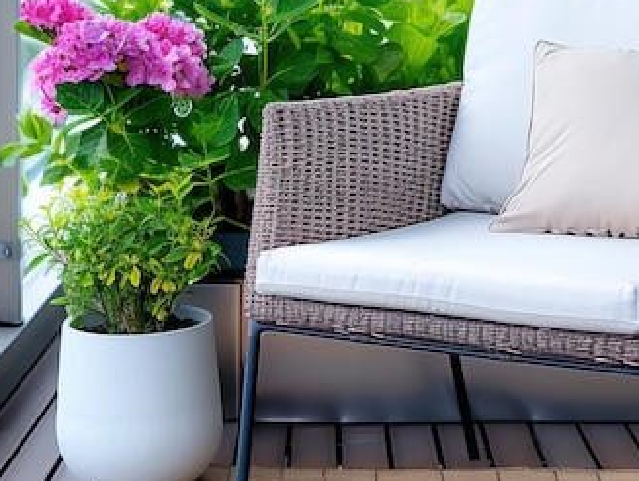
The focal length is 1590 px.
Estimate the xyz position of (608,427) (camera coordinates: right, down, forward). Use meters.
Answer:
(0.51, 0.33, 2.81)

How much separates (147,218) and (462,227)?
18.7 inches

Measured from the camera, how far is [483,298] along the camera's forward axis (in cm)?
201

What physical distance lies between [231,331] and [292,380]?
14 cm

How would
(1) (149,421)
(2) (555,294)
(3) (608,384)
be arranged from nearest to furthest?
(2) (555,294), (1) (149,421), (3) (608,384)

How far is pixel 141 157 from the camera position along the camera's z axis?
2508mm

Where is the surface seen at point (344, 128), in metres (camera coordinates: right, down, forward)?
(0.04, -0.16, 2.30)

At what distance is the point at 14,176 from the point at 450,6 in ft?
3.01

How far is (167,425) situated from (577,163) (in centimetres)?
72

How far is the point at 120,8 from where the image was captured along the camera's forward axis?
2.67m

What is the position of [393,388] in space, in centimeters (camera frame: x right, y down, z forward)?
(13, 26, 284)

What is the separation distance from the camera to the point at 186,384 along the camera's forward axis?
2.40 meters

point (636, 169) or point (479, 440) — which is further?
point (479, 440)

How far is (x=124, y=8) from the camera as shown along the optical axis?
106 inches

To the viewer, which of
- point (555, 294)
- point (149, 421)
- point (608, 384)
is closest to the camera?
point (555, 294)

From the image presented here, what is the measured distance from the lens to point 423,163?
2.47 m

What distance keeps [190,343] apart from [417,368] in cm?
56

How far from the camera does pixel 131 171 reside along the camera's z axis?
8.29ft

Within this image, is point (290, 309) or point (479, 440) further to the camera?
point (479, 440)

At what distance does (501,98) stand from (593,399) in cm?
62

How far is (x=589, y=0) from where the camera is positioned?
8.33 feet

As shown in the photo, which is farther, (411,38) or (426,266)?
(411,38)

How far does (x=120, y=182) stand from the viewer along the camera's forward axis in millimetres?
2570
